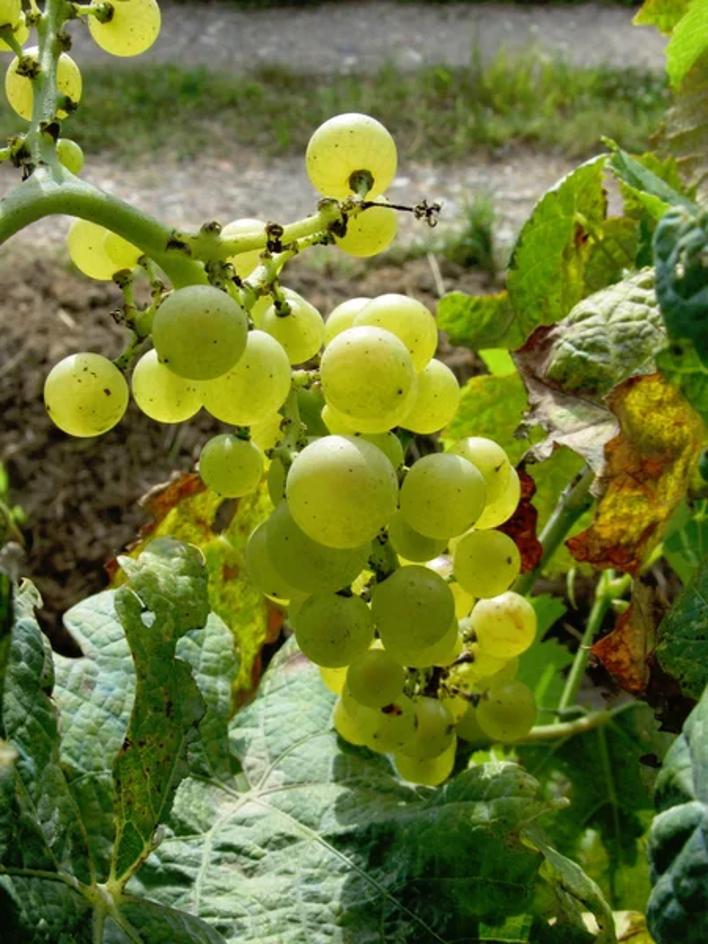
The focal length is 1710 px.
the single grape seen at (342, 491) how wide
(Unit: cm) The single grape seen at (342, 491) has a width of 1.6 cm.
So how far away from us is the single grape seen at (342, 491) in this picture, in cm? Relative to the camera, the single grape seen at (342, 491) sits at a depth of 25.2 cm.
